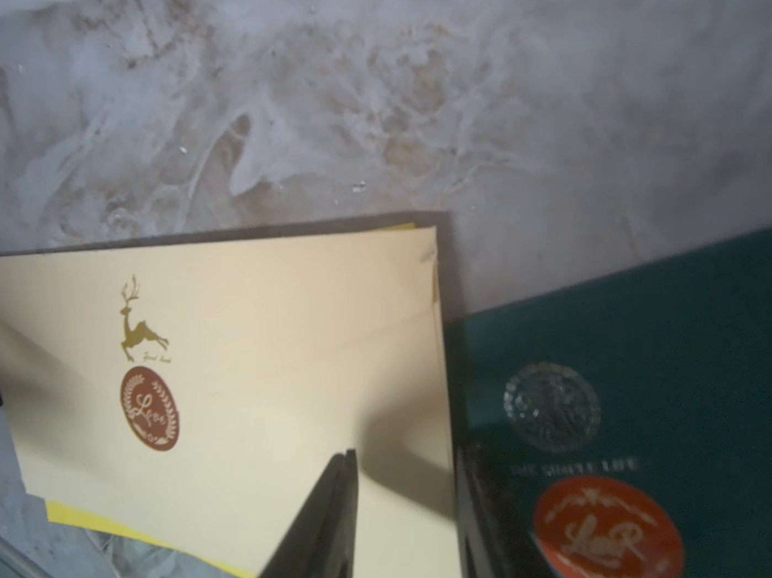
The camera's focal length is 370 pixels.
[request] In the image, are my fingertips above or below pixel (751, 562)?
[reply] above
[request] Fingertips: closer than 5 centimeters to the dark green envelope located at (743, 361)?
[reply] no
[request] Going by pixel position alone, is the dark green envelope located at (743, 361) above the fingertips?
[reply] yes
